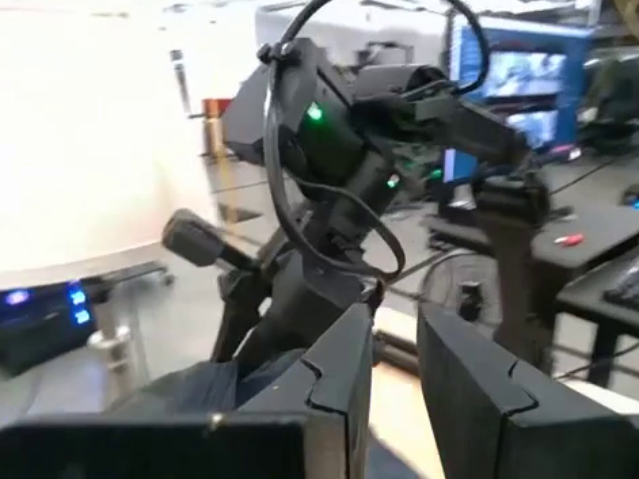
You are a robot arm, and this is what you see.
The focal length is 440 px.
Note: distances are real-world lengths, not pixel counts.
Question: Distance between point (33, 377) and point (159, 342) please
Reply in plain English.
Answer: They're about 0.59 metres apart.

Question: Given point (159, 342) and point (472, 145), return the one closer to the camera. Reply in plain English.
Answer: It looks like point (472, 145) is nearer.

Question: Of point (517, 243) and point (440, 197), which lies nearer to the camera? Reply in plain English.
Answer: The nearer one is point (517, 243).

